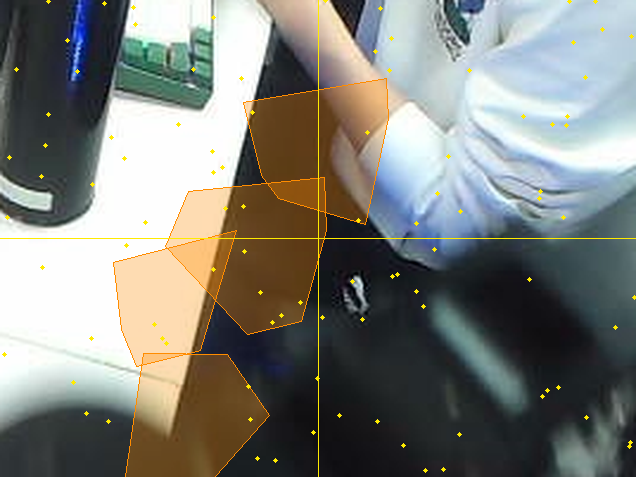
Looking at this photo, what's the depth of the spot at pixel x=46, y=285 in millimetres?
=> 688
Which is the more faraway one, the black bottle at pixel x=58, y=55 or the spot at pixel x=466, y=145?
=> spot at pixel x=466, y=145
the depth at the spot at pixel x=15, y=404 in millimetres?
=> 620
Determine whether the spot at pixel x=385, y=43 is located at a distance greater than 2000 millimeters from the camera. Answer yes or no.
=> no
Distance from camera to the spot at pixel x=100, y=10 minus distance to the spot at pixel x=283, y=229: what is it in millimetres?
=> -443
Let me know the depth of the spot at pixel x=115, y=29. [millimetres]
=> 646
